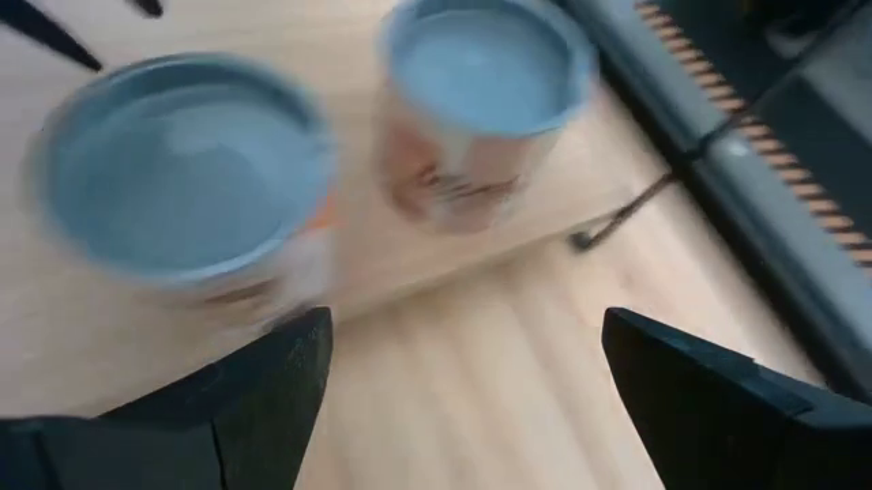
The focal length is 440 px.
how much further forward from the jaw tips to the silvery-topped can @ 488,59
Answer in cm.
6.4 centimeters more.
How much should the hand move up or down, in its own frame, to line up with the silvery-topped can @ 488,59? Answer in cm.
Shift 6.3 centimeters up.
